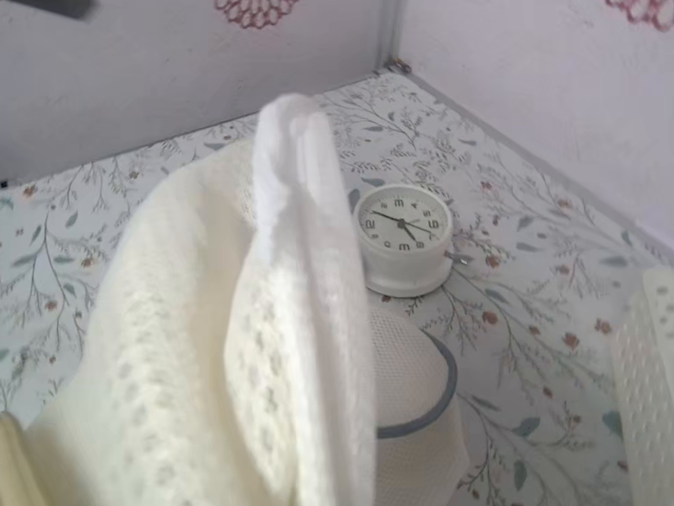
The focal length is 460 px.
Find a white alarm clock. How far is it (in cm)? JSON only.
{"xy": [400, 214], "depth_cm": 48.3}
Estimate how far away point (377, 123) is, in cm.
68.4
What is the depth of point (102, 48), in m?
0.616
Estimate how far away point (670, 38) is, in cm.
48.6
